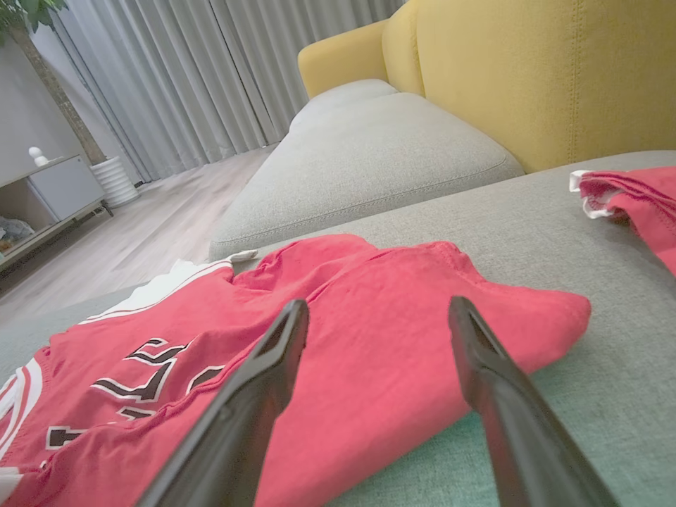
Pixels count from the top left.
Need to know the nearer one: the spot at pixel 534,208 or the yellow backrest at 592,70.
the spot at pixel 534,208
Judge whether the spot at pixel 49,137 lies more than 1.6 metres away from the camera. True or false?
true
Quick one: depth of the spot at pixel 227,179?
roughly 2.71 metres
In this picture, how far from the camera is the spot at pixel 84,239?
roughly 2.47 metres
Measure the spot at pixel 534,208 to the yellow backrest at 592,70, straight line.
roughly 0.28 metres
Tell me the distance from the viewpoint to the spot at pixel 130,215.
roughly 2.66 metres
Is distance camera to the spot at pixel 198,236 smaller than 0.8 metres? True or false?
false
Tell me the distance from the camera to the spot at pixel 564,169.
roughly 0.36 metres
